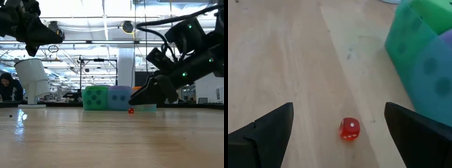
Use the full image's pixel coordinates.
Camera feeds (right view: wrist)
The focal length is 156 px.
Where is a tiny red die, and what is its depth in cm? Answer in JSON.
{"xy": [350, 128], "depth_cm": 12.7}
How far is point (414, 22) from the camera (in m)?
0.180
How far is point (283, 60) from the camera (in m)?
0.183
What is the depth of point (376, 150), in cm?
13.1
